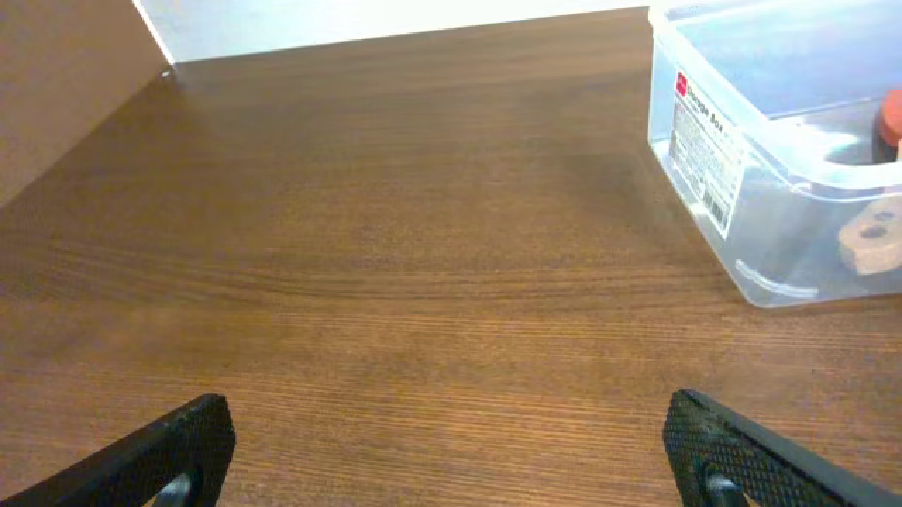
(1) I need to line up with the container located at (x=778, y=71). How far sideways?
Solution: Something like 22.4 centimetres right.
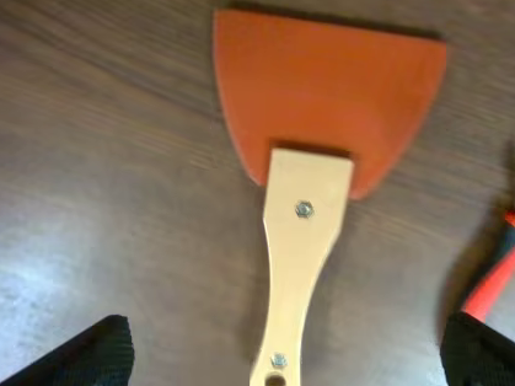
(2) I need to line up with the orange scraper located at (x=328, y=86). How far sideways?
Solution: Something like 1.7 centimetres right.
